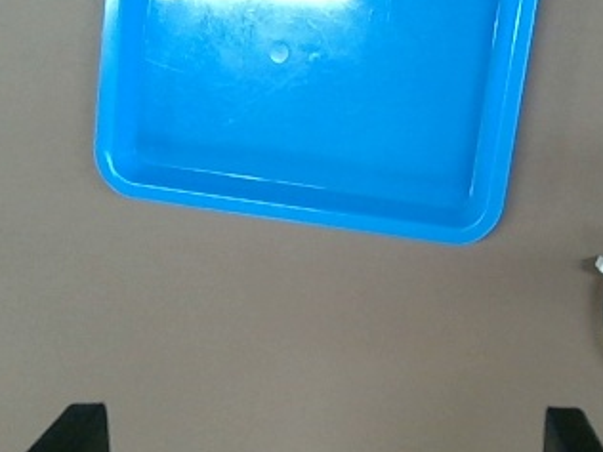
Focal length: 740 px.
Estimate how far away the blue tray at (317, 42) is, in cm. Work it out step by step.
Physical size ≈ 33.2 cm
Opposite edges: (106, 21), (523, 80)
Apparent size = √((523 − 106)² + (80 − 21)²) = 421 px
Distance = focal length × physical size ÷ apparent size = 740 × 33.2 ÷ 421 = 58.4 cm
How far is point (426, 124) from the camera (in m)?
0.61
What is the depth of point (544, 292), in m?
0.62
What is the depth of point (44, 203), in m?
0.64
